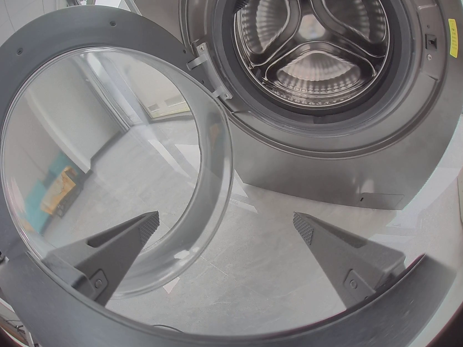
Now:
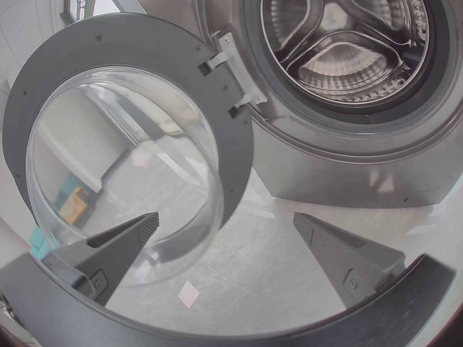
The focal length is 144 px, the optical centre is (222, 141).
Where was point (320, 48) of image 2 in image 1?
[296, 55]
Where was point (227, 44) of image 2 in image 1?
[202, 51]
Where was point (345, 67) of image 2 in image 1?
[318, 73]
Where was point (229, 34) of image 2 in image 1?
[204, 44]
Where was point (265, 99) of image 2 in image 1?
[231, 96]
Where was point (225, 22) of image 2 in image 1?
[202, 33]
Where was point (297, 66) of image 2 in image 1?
[276, 68]
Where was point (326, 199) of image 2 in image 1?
[290, 190]
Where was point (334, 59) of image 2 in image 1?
[309, 65]
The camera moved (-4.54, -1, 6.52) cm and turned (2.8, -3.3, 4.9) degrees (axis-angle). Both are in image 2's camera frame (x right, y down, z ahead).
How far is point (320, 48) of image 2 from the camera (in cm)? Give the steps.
In image 1: (296, 55)
Lens distortion: too large to triangulate
Estimated depth ≈ 32.6 cm
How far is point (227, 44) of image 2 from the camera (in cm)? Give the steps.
In image 1: (202, 51)
Lens distortion: too large to triangulate
Estimated depth ≈ 19.9 cm
